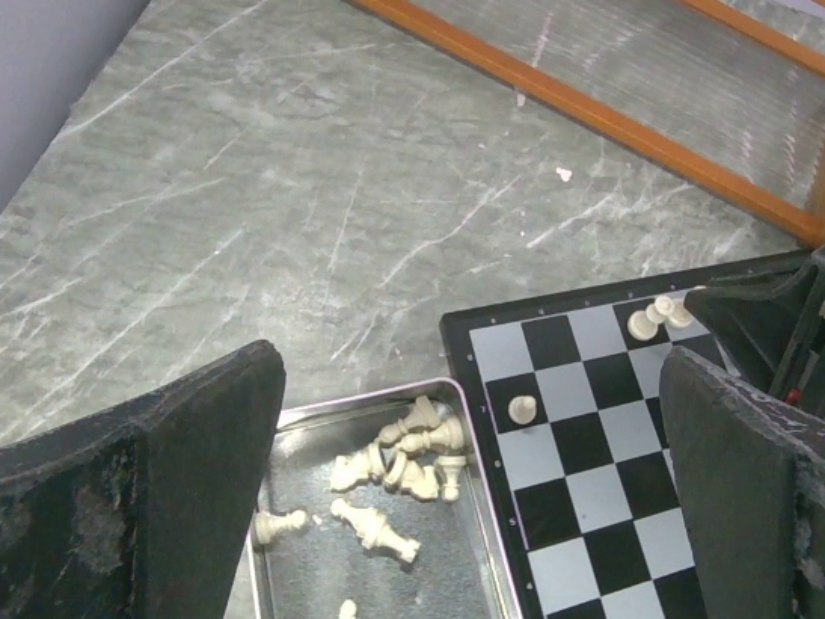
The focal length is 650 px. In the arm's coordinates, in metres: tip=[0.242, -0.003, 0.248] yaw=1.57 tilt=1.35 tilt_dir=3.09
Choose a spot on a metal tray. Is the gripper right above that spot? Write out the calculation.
Metal tray: pixel (447, 565)
Spot straight below the gripper: (391, 496)
Offset right in the image ≈ 0.032 m
Offset up in the image ≈ -0.034 m
Image right, in the arm's axes = (cos(yaw), sin(yaw)) = (cos(1.57), sin(1.57)) = (0.001, 1.000)
Image up, in the arm's axes = (-sin(yaw), cos(yaw)) = (-1.000, 0.001)
Move = offset right · image right + offset up · image up = 0.032 · (0.001, 1.000) + (-0.034) · (-1.000, 0.001) = (0.034, 0.032) m
Goal = tip + move = (0.242, -0.003) + (0.034, 0.032) = (0.276, 0.029) m
Distance to move = √(0.034² + 0.032²) = 0.047 m
Lined up (within 0.02 m)? 0.047 ≥ 0.02, so no
